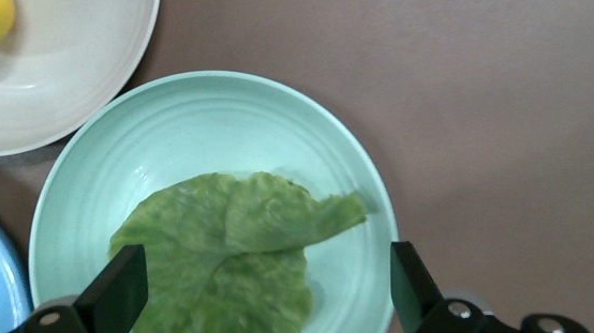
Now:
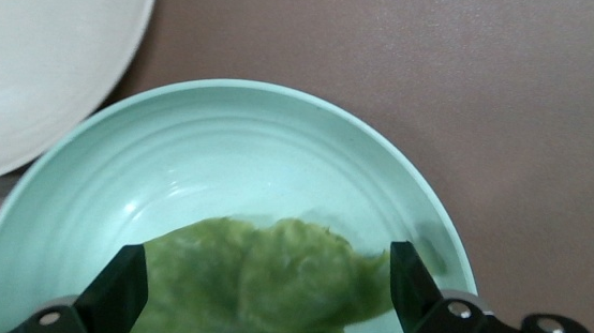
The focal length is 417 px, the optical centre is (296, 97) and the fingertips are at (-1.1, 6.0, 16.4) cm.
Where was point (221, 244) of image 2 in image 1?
[212, 192]
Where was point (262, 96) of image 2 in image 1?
[242, 83]
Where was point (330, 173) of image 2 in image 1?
[293, 140]
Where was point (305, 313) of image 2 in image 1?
[272, 238]
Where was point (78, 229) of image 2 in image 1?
[107, 183]
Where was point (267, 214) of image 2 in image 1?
[247, 170]
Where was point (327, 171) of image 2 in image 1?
[291, 138]
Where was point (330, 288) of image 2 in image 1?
[291, 220]
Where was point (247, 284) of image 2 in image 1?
[231, 219]
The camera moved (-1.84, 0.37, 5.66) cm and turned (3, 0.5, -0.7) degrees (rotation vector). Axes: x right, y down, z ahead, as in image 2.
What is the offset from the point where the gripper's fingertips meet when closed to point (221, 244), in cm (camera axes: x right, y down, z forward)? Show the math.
Match in image 1: (212, 192)
Lens distortion: small
With the camera's turn undone = (212, 192) rotated by (-3, -0.5, 0.7) degrees = (206, 214)
Parallax in y = 214 − 244 = -30 px
Pixels from centre = 214 − 97 = 117 px
Depth = (focal length × move down − pixels from centre × move ahead) ÷ parallax = (417 × 0.37 − 117 × 5.66) ÷ (-30) = (154.29 − 662.22) ÷ (-30) = -507.93 ÷ (-30) = 16.9 cm
Right of the camera = (x − centre x) × depth ÷ focal length = (221 − 296) × 16.9 ÷ 417 = -3.0 cm
Down from the camera = (y − centre y) × depth ÷ focal length = (244 − 97) × 16.9 ÷ 417 = 6.0 cm
Offset = (right, down, depth) − fingertips = (-3.0, 6.0, 16.9) − (-1.1, 6.0, 16.4) = (-1.9, 0.0, 0.5) cm
If I closed now, would that point be between the fingertips? maybe
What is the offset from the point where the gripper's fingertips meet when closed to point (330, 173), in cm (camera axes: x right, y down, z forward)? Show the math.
Match in image 1: (293, 140)
Lens distortion: small
With the camera's turn undone = (293, 140) rotated by (-3, -0.5, 0.7) degrees = (289, 162)
Parallax in x = 289 − 330 = -41 px
Pixels from centre = 289 − 296 = -7 px
Depth = (focal length × move right − pixels from centre × move ahead) ÷ parallax = (417 × (-1.84) − (-7) × 5.66) ÷ (-41) = (-767.28 − (-39.62)) ÷ (-41) = -727.66 ÷ (-41) = 17.7 cm
Right of the camera = (x − centre x) × depth ÷ focal length = (330 − 296) × 17.7 ÷ 417 = 1.4 cm
Down from the camera = (y − centre y) × depth ÷ focal length = (173 − 97) × 17.7 ÷ 417 = 3.2 cm
Offset = (right, down, depth) − fingertips = (1.4, 3.2, 17.7) − (-1.1, 6.0, 16.4) = (2.5, -2.8, 1.3) cm
If I closed now, would that point be between the fingertips? no
